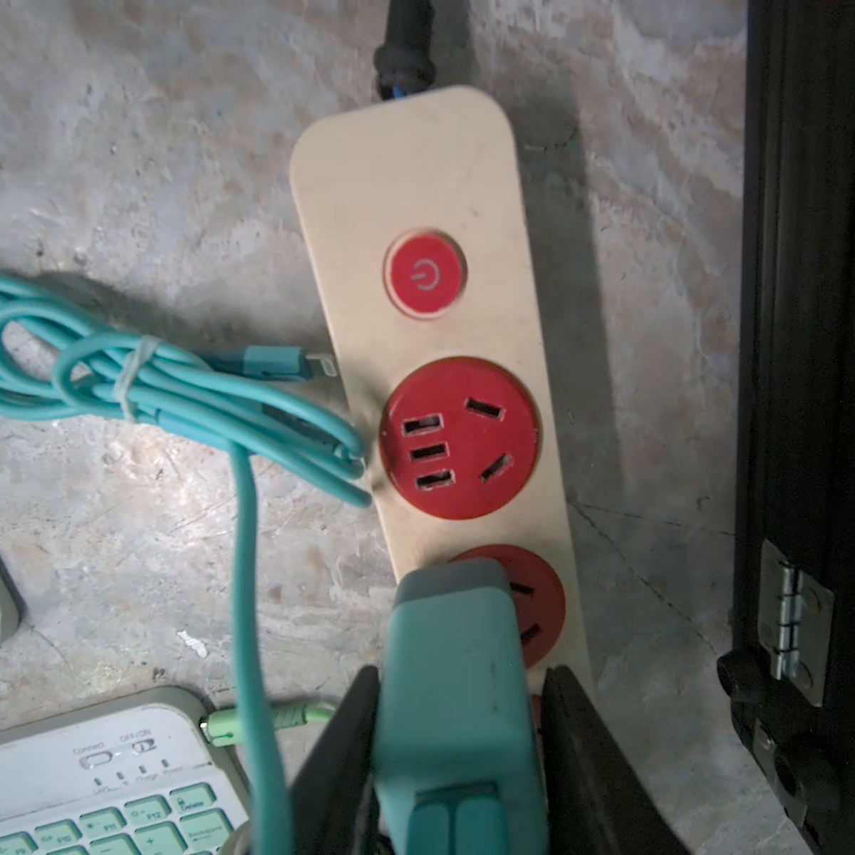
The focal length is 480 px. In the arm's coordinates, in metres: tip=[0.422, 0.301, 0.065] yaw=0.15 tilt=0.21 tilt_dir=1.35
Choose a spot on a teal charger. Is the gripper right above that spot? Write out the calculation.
Teal charger: pixel (455, 755)
Going straight down, the gripper lands at: (454, 696)
Offset right in the picture ≈ -0.001 m
Offset up in the picture ≈ 0.007 m (measured parallel to the ground, though from here the point appears below the landing spot)
Picture right, in the arm's axes = (cos(yaw), sin(yaw)) = (cos(0.15), sin(0.15)) = (0.989, 0.149)
Picture up, in the arm's axes = (-sin(yaw), cos(yaw)) = (-0.149, 0.989)
Move = offset right × picture right + offset up × picture up = -0.001 × (0.989, 0.149) + 0.007 × (-0.149, 0.989) = (-0.002, 0.007) m
Target = tip + move = (0.422, 0.301) + (-0.002, 0.007) = (0.420, 0.308) m
Distance to move = √((-0.002)² + 0.007²) = 0.007 m
Lined up (within 0.02 m)? 0.007 < 0.02, so yes
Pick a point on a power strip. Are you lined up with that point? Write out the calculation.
Power strip: pixel (403, 170)
Going straight down, the gripper lands at: (454, 696)
Offset right in the picture ≈ -0.009 m
Offset up in the picture ≈ 0.094 m
Picture right, in the arm's axes = (cos(yaw), sin(yaw)) = (cos(0.15), sin(0.15)) = (0.989, 0.149)
Picture up, in the arm's axes = (-sin(yaw), cos(yaw)) = (-0.149, 0.989)
Move = offset right × picture right + offset up × picture up = -0.009 × (0.989, 0.149) + 0.094 × (-0.149, 0.989) = (-0.023, 0.092) m
Target = tip + move = (0.422, 0.301) + (-0.023, 0.092) = (0.399, 0.393) m
Distance to move = √((-0.023)² + 0.092²) = 0.095 m
Lined up (within 0.02 m)? 0.095 ≥ 0.02, so no
